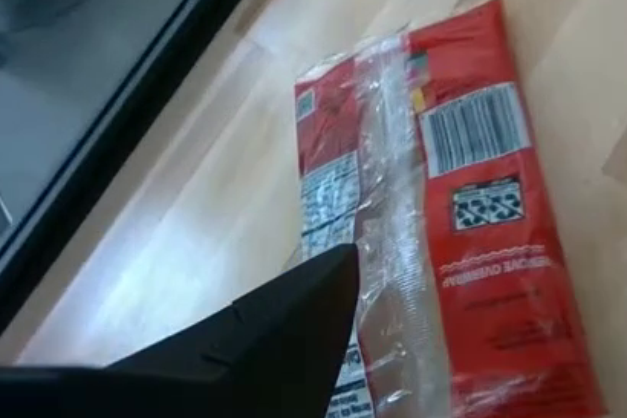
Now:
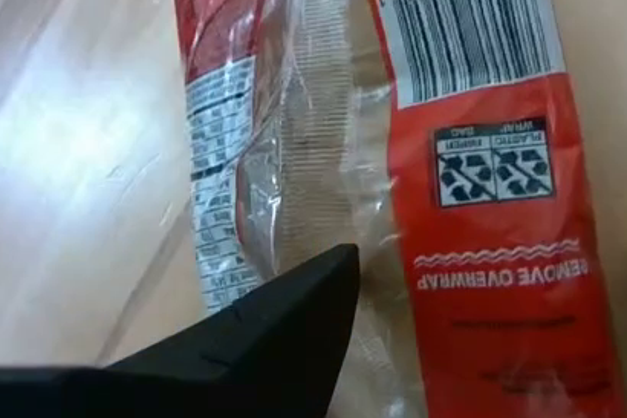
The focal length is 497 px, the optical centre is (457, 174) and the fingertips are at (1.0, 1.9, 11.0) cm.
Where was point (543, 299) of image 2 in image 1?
[519, 280]
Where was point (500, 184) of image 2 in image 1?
[491, 214]
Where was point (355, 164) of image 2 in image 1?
[406, 213]
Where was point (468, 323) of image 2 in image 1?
[473, 300]
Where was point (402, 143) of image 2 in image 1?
[432, 197]
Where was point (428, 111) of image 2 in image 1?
[448, 177]
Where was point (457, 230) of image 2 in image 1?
[465, 244]
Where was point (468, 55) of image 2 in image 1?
[472, 143]
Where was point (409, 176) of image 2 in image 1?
[436, 216]
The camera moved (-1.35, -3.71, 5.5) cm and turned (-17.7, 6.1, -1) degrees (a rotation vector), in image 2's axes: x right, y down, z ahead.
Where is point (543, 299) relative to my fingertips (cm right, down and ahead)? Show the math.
In image 1: (519, 280)
Lens distortion: small
Corrected for the turn = (519, 280) rotated by (17.7, -6.1, 1) degrees = (464, 125)
Shift in y = 125 - 299 = -174 px
Pixels from centre = 125 - 174 = -49 px
Depth = (focal length * move down - pixels from centre * move ahead) / shift = (497 * (-3.71) - (-49) * 5.5) / (-174) = (-1843.87 - (-269.5)) / (-174) = -1574.37 / (-174) = 9.0 cm
Right of the camera = (x - centre x) * depth / focal length = (543 - 457) * 9.0 / 497 = 1.6 cm
Down from the camera = (y - centre y) * depth / focal length = (299 - 174) * 9.0 / 497 = 2.3 cm
From the fingertips = (right, down, depth) - fingertips = (1.6, 2.3, 9.0) - (1.0, 1.9, 11.0) = (0.6, 0.4, -2.0) cm
Between the fingers? yes
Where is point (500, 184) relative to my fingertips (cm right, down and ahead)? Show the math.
In image 1: (491, 214)
Lens distortion: small
Corrected for the turn = (491, 214) rotated by (17.7, -6.1, 1) degrees = (438, 58)
Shift in y = 58 - 184 = -126 px
Pixels from centre = 58 - 174 = -116 px
Depth = (focal length * move down - pixels from centre * move ahead) / shift = (497 * (-3.71) - (-116) * 5.5) / (-126) = (-1843.87 - (-638)) / (-126) = -1205.87 / (-126) = 9.6 cm
Right of the camera = (x - centre x) * depth / focal length = (500 - 457) * 9.6 / 497 = 0.8 cm
Down from the camera = (y - centre y) * depth / focal length = (184 - 174) * 9.6 / 497 = 0.2 cm
From the fingertips = (right, down, depth) - fingertips = (0.8, 0.2, 9.6) - (1.0, 1.9, 11.0) = (-0.2, -1.7, -1.4) cm
Between the fingers? no
